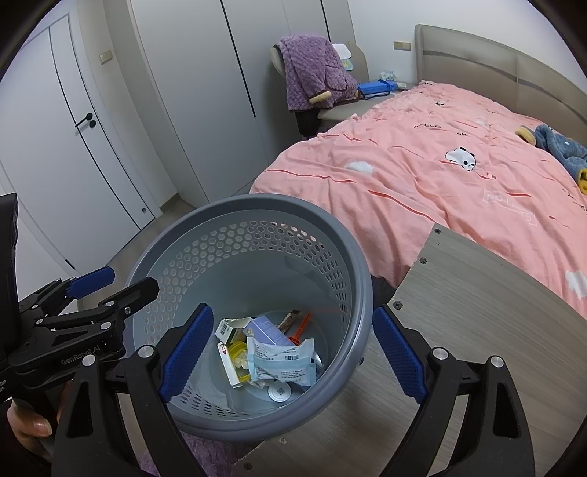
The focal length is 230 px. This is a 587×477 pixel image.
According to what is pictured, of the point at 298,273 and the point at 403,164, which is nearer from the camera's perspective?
the point at 298,273

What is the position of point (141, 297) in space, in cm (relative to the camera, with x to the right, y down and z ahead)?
(-10.6, 3.6, 12.7)

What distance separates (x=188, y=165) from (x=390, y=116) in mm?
1033

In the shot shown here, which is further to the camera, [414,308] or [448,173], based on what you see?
[448,173]

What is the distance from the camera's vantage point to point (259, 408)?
1.027 feet

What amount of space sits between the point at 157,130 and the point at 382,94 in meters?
1.466

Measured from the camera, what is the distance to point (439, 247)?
0.201 meters

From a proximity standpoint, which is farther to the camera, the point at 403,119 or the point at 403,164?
the point at 403,119

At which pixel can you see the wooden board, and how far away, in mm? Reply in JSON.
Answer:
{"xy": [477, 330], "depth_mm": 138}

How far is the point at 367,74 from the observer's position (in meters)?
1.373

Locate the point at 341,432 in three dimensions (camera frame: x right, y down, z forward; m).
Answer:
(0.034, 0.133, 0.118)

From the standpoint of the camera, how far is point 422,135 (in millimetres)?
539

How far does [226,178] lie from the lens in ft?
4.280

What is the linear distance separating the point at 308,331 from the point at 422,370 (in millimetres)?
356

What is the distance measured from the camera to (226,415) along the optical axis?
0.156 meters

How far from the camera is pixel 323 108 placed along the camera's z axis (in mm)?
1083

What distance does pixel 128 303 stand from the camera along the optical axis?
114 mm

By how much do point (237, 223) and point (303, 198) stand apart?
0.779ft
